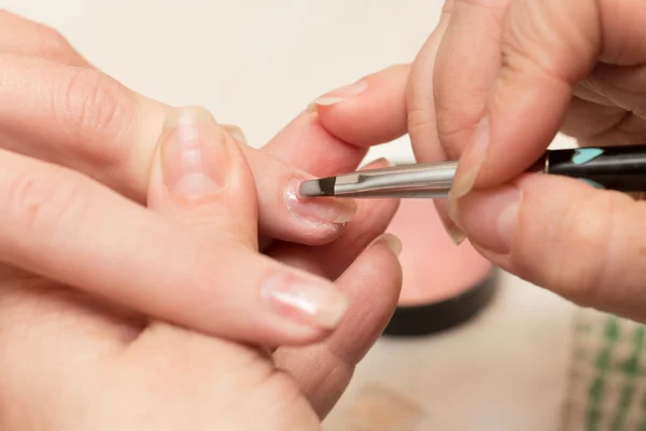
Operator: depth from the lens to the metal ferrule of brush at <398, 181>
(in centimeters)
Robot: about 20.0 cm
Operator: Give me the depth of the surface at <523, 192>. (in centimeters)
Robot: about 18.9 cm
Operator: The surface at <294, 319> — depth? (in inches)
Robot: about 7.0 in
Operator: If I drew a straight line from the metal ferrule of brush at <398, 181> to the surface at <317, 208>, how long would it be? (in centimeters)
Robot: about 3.1 cm
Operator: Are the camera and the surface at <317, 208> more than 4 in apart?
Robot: yes
